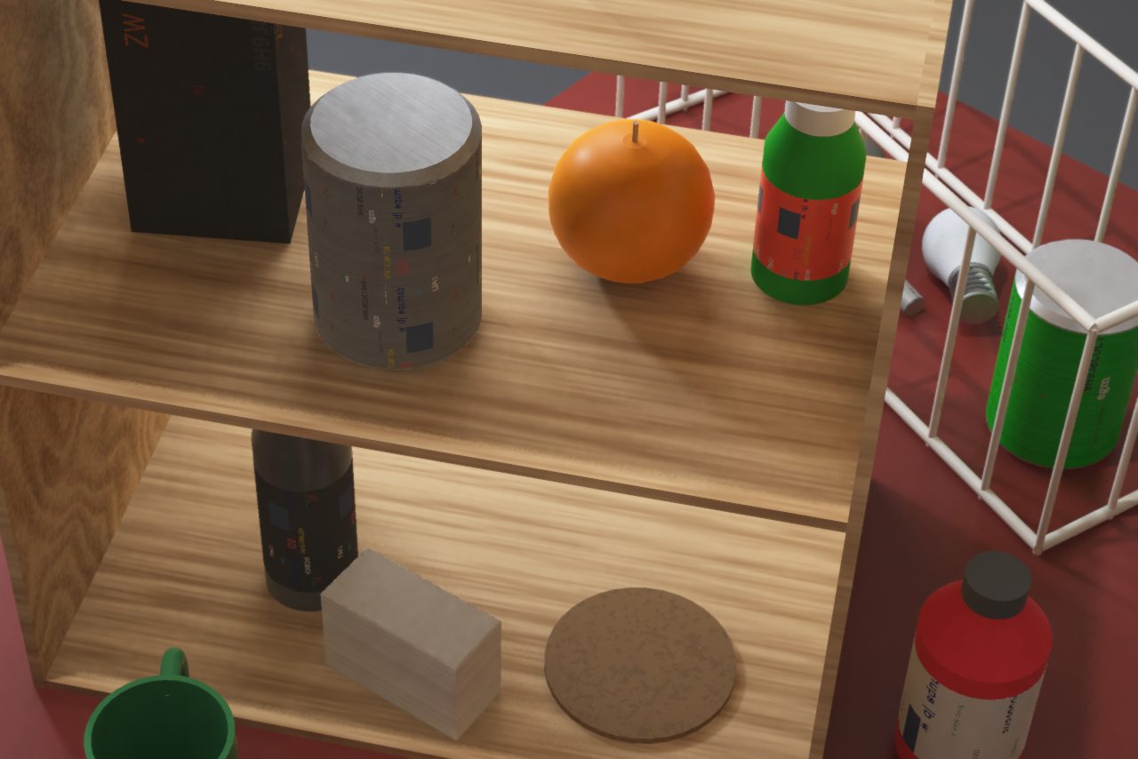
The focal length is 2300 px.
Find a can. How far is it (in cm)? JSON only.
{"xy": [1061, 353], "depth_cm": 120.3}
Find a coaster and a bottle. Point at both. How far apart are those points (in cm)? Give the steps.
Coaster: at (640, 665), depth ≈ 114.7 cm
Bottle: at (975, 666), depth ≈ 104.7 cm
Difference across the image ≈ 15.0 cm
Depth difference = 114.7 − 104.7 = 10.0 cm
Straight-line distance = √(difference across the image² + depth difference²) = √(15.0² + 10.0²) = 18.0 cm
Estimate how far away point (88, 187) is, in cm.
107.6
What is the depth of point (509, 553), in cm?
120.3
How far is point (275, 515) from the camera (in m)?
1.126
